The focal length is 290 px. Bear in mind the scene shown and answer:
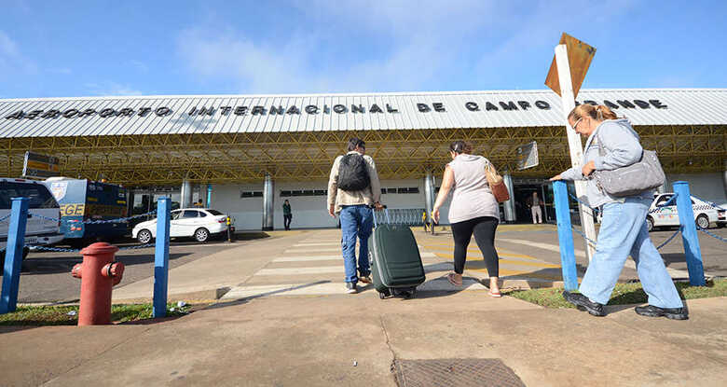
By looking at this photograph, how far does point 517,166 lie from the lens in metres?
20.4

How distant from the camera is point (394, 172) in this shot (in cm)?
2098

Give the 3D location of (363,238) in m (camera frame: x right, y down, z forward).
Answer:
(-0.01, 0.55, 3.53)

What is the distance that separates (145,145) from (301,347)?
19313 millimetres

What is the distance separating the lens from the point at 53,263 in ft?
21.2

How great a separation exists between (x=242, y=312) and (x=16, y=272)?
93.6 inches

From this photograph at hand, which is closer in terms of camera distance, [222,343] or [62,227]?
[222,343]

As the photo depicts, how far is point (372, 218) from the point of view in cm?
352

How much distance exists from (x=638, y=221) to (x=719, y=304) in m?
0.96

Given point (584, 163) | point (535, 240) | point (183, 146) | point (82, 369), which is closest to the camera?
point (82, 369)

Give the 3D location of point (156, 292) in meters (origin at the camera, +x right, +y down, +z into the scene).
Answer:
(-1.90, 0.91, 2.65)

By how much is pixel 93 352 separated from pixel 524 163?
31.7 ft

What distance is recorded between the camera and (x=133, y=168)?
1852 cm

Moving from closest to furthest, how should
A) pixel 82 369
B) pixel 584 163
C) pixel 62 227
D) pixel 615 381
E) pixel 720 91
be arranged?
pixel 615 381, pixel 82 369, pixel 584 163, pixel 62 227, pixel 720 91

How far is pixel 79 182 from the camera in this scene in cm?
977

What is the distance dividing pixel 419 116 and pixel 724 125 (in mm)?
18047

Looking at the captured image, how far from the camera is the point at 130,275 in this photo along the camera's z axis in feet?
16.2

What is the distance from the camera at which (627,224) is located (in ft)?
6.85

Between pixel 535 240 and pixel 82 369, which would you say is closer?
pixel 82 369

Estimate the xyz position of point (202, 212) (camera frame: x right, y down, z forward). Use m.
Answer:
(-6.43, 0.75, 11.55)

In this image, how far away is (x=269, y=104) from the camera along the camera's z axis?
1917 cm

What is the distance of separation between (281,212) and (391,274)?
19.9 metres

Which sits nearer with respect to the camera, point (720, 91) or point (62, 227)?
point (62, 227)
